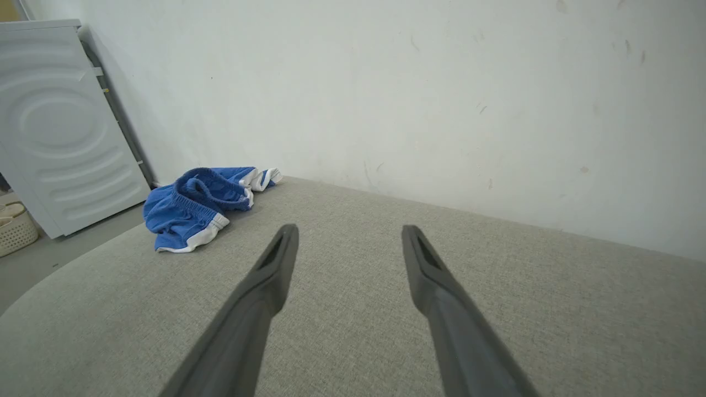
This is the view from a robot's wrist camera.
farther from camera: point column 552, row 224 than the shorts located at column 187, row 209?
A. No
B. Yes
B
